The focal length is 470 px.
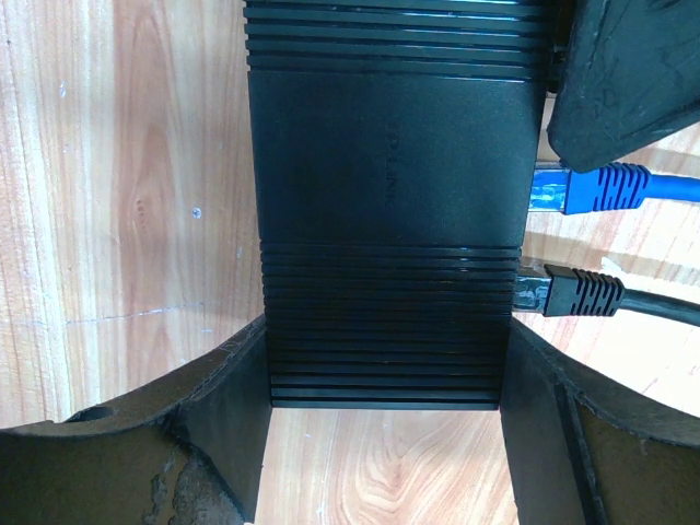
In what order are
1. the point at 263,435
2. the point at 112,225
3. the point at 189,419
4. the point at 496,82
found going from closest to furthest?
1. the point at 189,419
2. the point at 496,82
3. the point at 263,435
4. the point at 112,225

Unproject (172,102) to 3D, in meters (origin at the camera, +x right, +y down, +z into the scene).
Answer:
(-0.047, -0.043, 0.130)

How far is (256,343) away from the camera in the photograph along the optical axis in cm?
11.7

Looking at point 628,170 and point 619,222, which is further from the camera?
point 619,222

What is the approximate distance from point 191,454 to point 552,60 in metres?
0.103

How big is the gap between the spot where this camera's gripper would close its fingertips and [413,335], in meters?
0.025

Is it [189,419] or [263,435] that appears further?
[263,435]

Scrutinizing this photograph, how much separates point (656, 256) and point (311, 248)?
0.365ft

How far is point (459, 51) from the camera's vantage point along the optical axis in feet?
0.321

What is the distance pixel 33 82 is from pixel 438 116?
10.5 cm

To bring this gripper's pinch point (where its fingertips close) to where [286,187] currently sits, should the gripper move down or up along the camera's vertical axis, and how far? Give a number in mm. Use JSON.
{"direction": "up", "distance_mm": 36}

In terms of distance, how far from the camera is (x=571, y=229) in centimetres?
14.0

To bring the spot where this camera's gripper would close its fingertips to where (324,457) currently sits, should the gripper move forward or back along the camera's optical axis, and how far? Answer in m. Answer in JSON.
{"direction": "forward", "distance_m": 0.030}

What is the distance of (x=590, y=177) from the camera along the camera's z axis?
0.116 metres

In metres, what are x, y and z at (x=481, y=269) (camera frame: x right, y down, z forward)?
(0.033, 0.002, 0.117)

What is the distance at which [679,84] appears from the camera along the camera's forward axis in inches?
3.14

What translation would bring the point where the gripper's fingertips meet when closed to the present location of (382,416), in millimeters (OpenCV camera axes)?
(-1, 37, 22)

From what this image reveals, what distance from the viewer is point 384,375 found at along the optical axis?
0.423ft

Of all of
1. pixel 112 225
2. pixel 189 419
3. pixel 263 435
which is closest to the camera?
pixel 189 419

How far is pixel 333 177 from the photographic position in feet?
0.360

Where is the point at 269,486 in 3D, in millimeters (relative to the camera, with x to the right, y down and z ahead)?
(-31, 87, 185)

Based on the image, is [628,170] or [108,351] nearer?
[628,170]

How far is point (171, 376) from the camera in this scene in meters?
0.096

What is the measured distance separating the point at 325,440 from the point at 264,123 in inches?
4.69

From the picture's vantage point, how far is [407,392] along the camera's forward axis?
0.130 metres

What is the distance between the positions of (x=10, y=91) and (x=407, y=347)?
0.123m

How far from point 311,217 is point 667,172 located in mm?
107
